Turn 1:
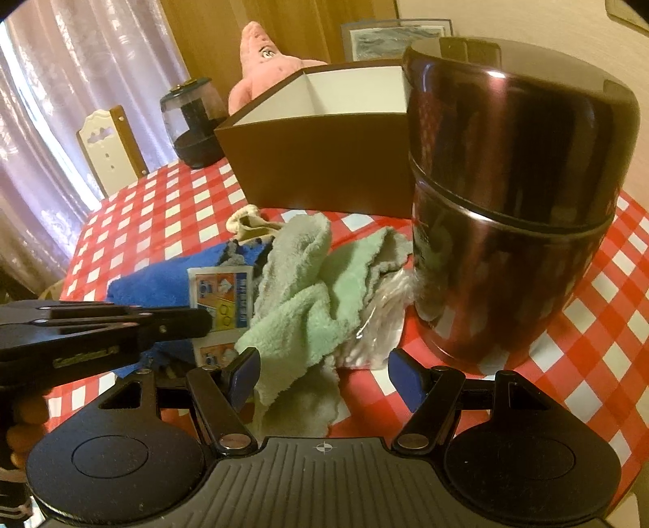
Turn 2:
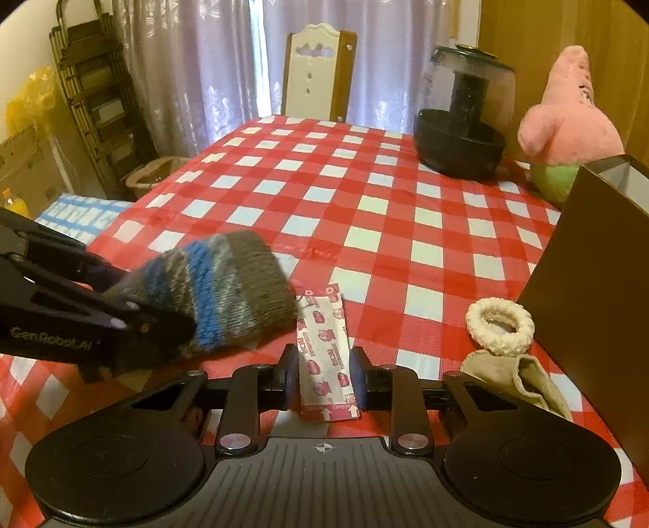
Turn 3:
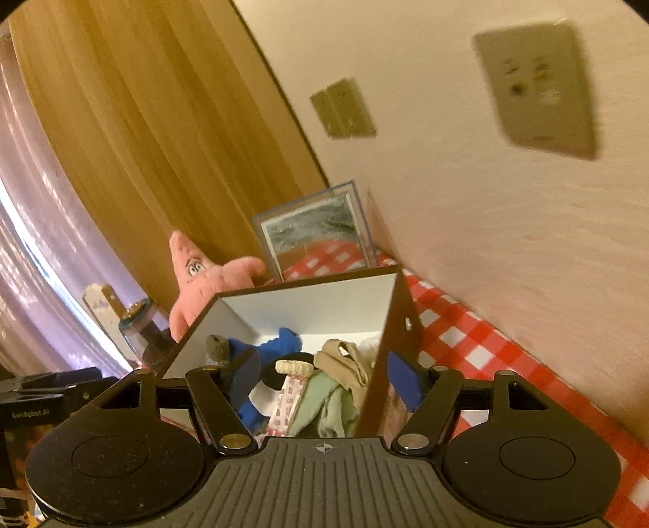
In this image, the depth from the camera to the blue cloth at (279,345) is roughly 48.0 cm.
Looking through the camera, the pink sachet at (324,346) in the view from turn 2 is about 15.7 cm away.
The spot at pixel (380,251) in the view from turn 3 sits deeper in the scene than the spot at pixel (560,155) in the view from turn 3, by 47.4 cm.
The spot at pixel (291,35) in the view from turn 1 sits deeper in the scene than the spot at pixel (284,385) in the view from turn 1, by 30.0 cm.
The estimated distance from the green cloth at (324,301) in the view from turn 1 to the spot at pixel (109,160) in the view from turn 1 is 111.8 cm.
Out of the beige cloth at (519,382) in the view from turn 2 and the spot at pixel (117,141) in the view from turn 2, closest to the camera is the beige cloth at (519,382) in the view from turn 2.
